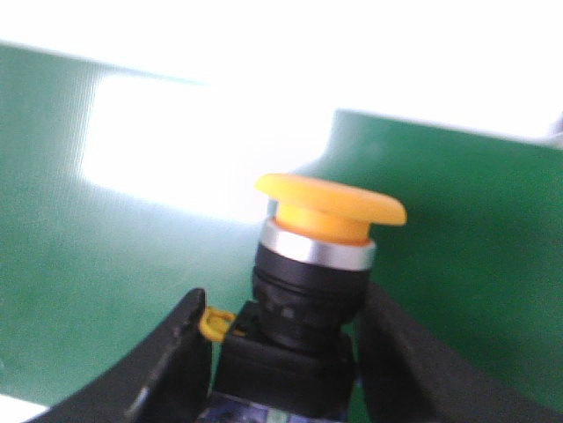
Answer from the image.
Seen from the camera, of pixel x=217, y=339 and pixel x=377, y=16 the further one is pixel x=377, y=16.
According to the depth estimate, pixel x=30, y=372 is 0.19 meters from the camera.
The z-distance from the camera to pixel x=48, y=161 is 0.19 meters.
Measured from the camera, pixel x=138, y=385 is 0.07 meters away.
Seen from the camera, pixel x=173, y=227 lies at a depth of 0.19 meters.
